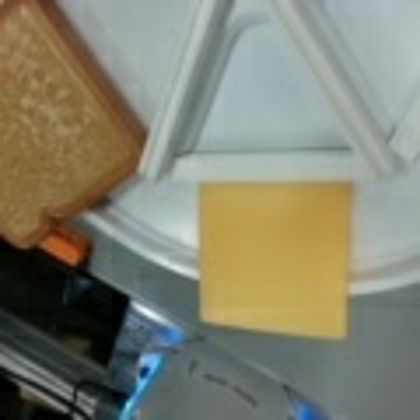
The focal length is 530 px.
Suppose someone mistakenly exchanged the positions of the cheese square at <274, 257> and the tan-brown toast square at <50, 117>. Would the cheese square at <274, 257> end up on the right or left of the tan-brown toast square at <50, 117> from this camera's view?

Left.

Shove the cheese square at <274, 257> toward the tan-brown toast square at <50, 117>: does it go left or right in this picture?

Left.

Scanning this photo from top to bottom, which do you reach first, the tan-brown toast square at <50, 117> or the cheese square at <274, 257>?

The tan-brown toast square.

